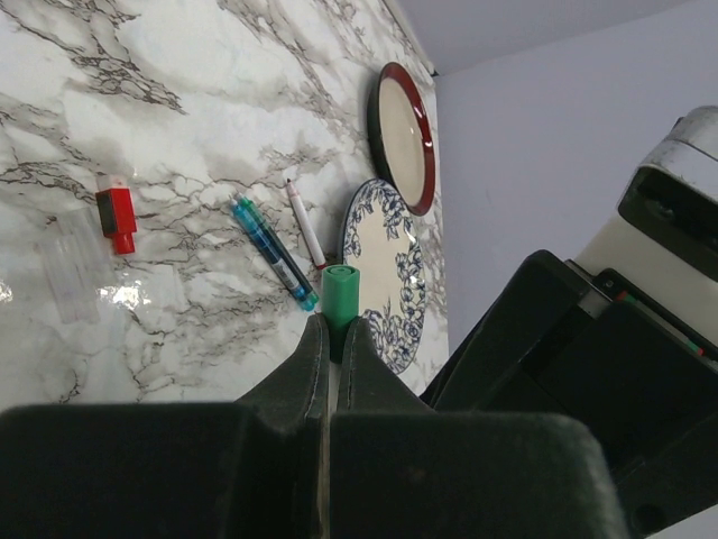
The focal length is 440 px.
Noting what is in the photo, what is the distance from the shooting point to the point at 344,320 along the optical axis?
13.7cm

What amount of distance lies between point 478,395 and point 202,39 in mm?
292

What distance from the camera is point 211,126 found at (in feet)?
0.989

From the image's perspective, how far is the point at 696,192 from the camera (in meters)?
0.113

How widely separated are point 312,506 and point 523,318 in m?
0.110

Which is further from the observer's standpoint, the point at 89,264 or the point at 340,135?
the point at 340,135

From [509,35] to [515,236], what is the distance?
13.64 inches

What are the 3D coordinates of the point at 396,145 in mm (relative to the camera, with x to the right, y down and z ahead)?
(47, -174, 590)

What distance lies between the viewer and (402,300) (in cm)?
55.1

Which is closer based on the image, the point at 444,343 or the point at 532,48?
the point at 444,343

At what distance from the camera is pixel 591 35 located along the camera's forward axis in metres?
0.738

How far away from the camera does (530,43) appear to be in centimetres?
77.0

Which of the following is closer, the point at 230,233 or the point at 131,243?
the point at 131,243

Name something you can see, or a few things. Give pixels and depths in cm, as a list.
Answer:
- pen (333,341): 12.0 cm

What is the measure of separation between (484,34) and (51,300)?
0.776 metres

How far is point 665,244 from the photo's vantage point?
0.139 metres

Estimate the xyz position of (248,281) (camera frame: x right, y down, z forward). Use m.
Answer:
(-0.083, 0.005, 0.321)

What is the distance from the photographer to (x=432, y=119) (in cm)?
77.6
